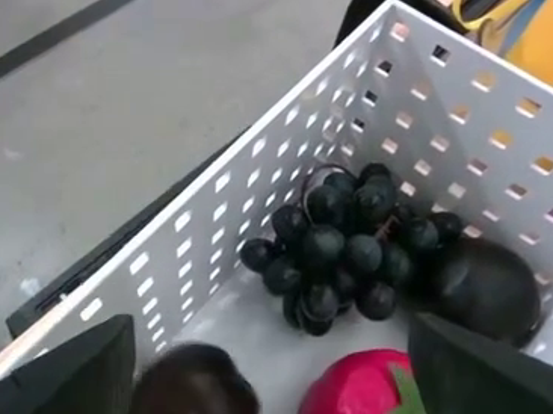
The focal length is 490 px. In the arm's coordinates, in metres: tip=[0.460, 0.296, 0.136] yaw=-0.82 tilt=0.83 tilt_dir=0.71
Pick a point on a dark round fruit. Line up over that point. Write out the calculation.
Dark round fruit: at (194, 405)
Going straight down, the gripper lands at: (246, 405)
Error right in the picture ~ -0.021 m
Error up in the picture ~ 0.000 m
Picture right, in the arm's axes = (cos(yaw), sin(yaw)) = (cos(-0.82), sin(-0.82)) = (0.682, -0.731)
Picture up, in the arm's axes = (-sin(yaw), cos(yaw)) = (0.731, 0.682)
Move = error right * picture right + error up * picture up = -0.021 * (0.682, -0.731) + 0.000 * (0.731, 0.682) = (-0.014, 0.015) m
Goal = tip + move = (0.460, 0.296) + (-0.014, 0.015) = (0.446, 0.311) m
Length of the move = sqrt((-0.014)**2 + 0.015**2) = 0.021 m
Lined up to begin with (within 0.02 m)? 0.021 >= 0.02, so no
